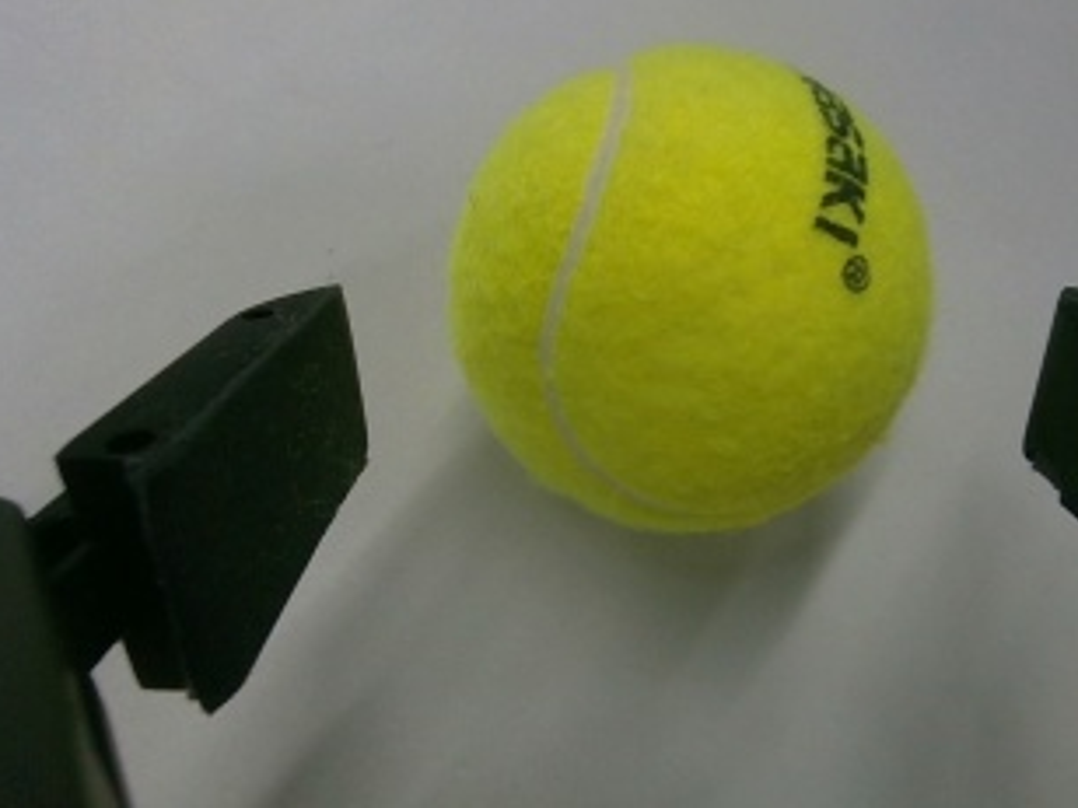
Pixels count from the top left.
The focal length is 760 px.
the tennis ball at (691, 264) width (real): 56 mm
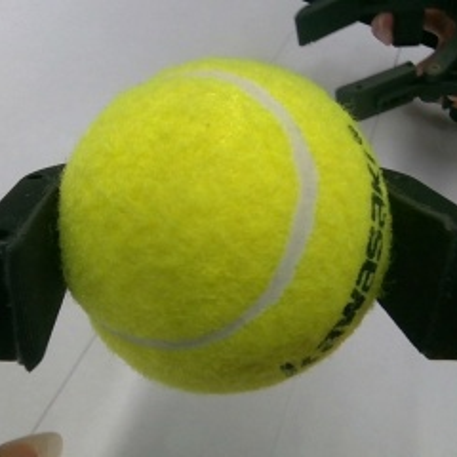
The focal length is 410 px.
the yellow-green tennis ball at (227, 233) width (real): 64 mm
